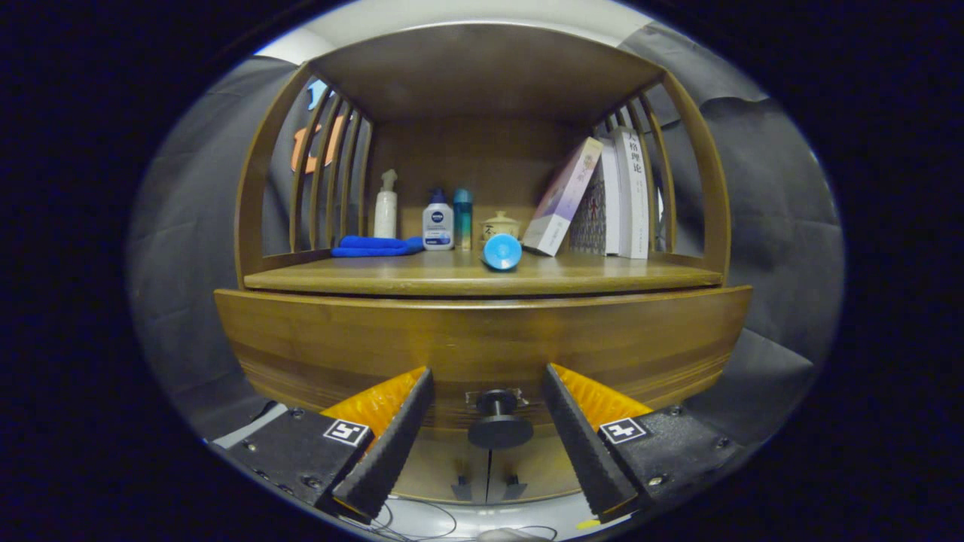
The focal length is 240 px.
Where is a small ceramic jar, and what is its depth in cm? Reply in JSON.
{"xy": [500, 224], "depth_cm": 42.0}
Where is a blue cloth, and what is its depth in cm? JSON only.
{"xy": [356, 247], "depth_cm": 35.1}
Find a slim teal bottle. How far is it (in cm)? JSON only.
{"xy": [463, 196], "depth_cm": 45.6}
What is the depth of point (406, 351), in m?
0.145
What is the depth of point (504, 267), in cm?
19.3
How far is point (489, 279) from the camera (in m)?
0.162
